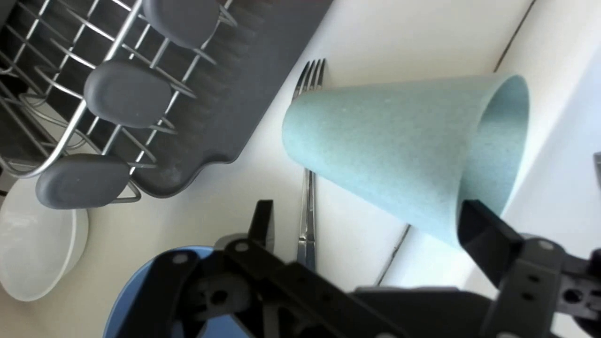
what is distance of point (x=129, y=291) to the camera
10.0 inches.
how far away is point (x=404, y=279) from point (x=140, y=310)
They're about 7.3 inches apart.
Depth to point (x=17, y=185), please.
Depth: 15.4 inches.
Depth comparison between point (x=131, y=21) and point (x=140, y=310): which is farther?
It's point (x=131, y=21).
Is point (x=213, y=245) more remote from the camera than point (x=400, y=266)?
yes
